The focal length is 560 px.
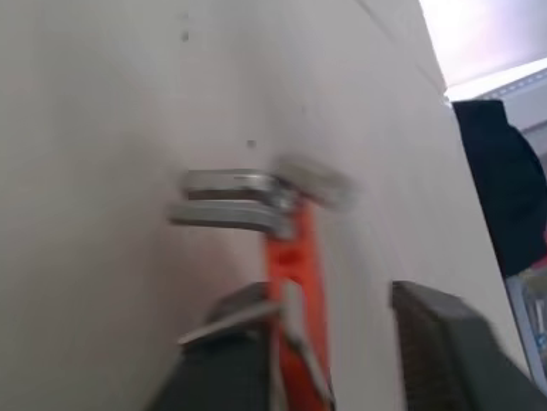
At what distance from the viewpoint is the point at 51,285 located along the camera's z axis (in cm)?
7.5

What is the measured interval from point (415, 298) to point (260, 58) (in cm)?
10.2

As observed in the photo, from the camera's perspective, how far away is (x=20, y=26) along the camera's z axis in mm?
88

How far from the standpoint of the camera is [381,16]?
0.386 m

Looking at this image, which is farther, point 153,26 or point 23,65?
point 153,26

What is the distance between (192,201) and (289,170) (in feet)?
0.060

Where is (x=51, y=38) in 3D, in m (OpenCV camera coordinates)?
(-0.036, -0.027, 0.092)

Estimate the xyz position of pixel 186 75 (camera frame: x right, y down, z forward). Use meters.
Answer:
(-0.019, -0.028, 0.125)

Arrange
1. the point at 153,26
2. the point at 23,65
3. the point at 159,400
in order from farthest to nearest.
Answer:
the point at 153,26, the point at 23,65, the point at 159,400

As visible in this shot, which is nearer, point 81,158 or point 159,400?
point 159,400

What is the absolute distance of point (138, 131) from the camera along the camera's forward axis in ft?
0.339

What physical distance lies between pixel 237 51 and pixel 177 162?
0.182ft

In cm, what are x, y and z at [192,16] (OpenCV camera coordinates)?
(-1.9, -4.5, 13.7)

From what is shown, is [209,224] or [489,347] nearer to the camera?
[489,347]

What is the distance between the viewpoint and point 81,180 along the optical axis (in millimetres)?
87

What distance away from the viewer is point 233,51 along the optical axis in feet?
0.500

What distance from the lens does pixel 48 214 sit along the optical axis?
3.13 inches

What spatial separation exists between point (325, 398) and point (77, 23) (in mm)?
80

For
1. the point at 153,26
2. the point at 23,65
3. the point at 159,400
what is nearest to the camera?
the point at 159,400

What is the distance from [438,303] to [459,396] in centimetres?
2.2

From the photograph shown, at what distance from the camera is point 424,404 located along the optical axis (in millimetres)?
74

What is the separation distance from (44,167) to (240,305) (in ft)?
0.114

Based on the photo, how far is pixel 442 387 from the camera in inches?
2.68
